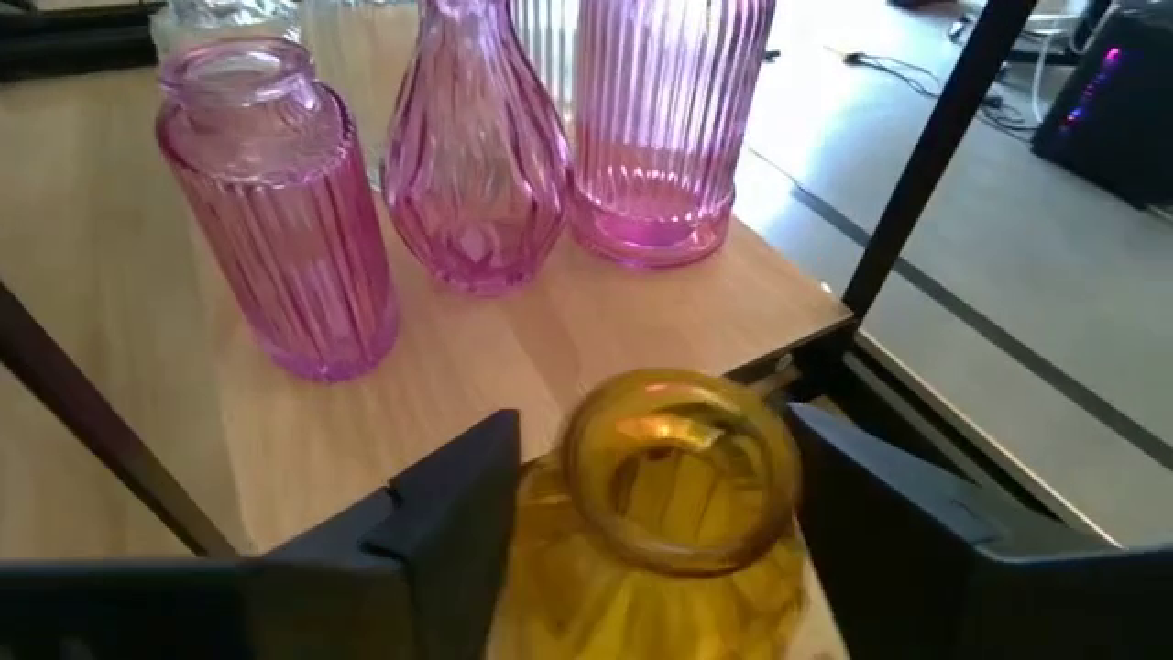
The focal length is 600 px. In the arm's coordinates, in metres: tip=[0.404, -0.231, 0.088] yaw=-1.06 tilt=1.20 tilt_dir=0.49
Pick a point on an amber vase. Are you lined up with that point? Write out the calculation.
Amber vase: pixel (646, 534)
Where the gripper would land if lowered straight down: (655, 431)
Offset right in the image ≈ -0.003 m
Offset up in the image ≈ -0.022 m
Image right, in the arm's axes = (cos(yaw), sin(yaw)) = (cos(-1.06), sin(-1.06)) = (0.489, -0.872)
Image up, in the arm's axes = (-sin(yaw), cos(yaw)) = (0.872, 0.489)
Move = offset right * image right + offset up * image up = -0.003 * (0.489, -0.872) + (-0.022) * (0.872, 0.489) = (-0.021, -0.008) m
Goal = tip + move = (0.404, -0.231) + (-0.021, -0.008) = (0.383, -0.239) m
Length of the move = sqrt((-0.021)^2 + (-0.008)^2) = 0.022 m
Lined up (within 0.02 m)? 0.022 >= 0.02, so no
